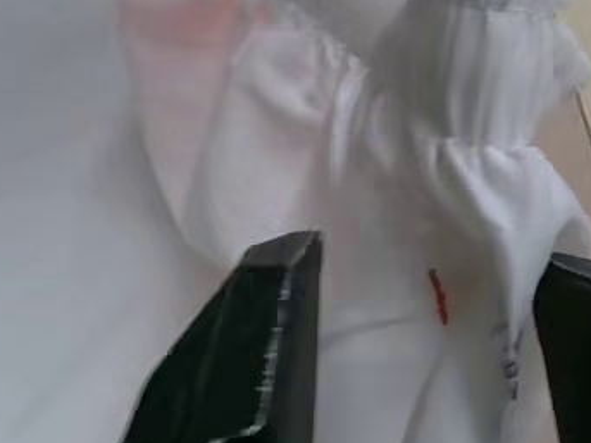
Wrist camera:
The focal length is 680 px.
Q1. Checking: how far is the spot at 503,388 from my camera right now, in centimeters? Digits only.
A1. 9.1

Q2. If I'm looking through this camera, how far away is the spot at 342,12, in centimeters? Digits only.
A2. 11.7

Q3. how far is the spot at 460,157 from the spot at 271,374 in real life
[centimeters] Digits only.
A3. 4.0

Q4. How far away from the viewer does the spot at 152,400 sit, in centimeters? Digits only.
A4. 6.6

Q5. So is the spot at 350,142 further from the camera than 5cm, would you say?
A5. yes

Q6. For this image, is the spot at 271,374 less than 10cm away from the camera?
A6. yes

